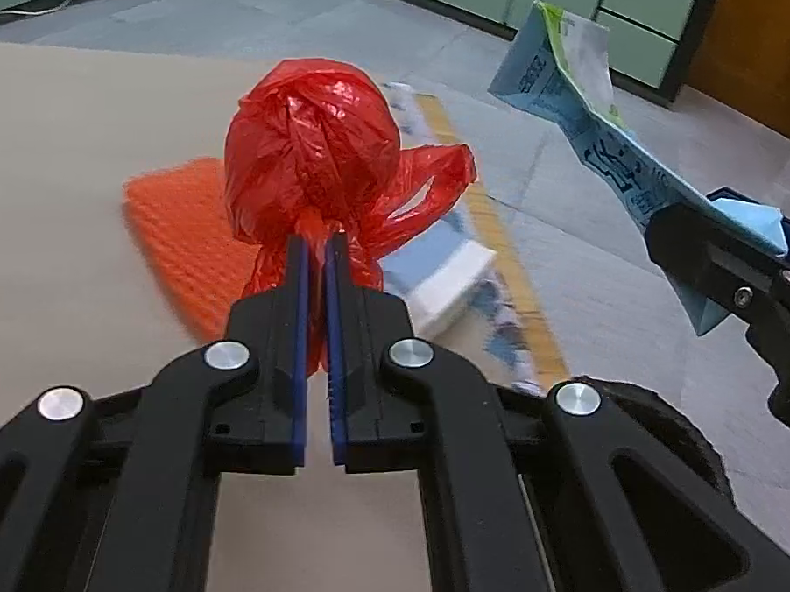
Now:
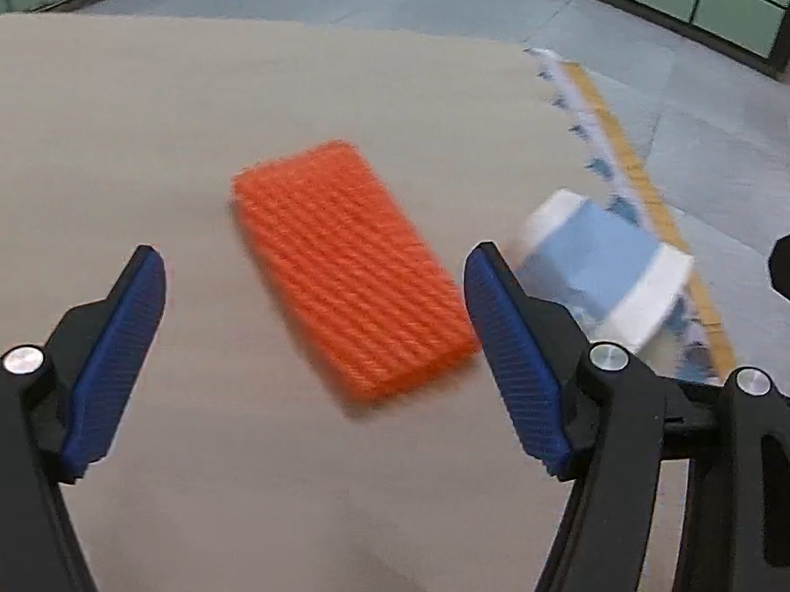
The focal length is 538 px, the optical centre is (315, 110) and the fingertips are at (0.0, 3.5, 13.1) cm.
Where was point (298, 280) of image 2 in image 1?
[174, 262]
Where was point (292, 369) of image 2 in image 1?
[172, 336]
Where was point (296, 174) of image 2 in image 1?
[177, 182]
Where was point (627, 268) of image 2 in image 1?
[432, 258]
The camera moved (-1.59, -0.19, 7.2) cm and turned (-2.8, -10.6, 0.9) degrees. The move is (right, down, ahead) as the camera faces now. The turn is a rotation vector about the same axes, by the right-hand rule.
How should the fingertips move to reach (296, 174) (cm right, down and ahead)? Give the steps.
Match in image 1: (177, 182)
Lens distortion: too large to triangulate
Depth ≈ 26.2 cm
Right of the camera = (x - centre x) × depth / focal length = (296 - 315) × 26.2 / 538 = -0.9 cm
Down from the camera = (y - centre y) × depth / focal length = (174 - 110) × 26.2 / 538 = 3.1 cm
Offset = (right, down, depth) - fingertips = (-0.9, 3.1, 26.2) - (0.0, 3.5, 13.1) = (-0.9, -0.4, 13.1) cm
Between the fingers? no
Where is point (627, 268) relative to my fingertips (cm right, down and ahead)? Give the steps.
Match in image 1: (432, 258)
Lens distortion: too large to triangulate
Depth ≈ 18.9 cm
Right of the camera ≈ 12.9 cm
Down from the camera ≈ 6.5 cm
Offset = (right, down, depth) - fingertips = (12.9, 6.5, 18.9) - (0.0, 3.5, 13.1) = (12.9, 3.0, 5.8) cm
Between the fingers? no
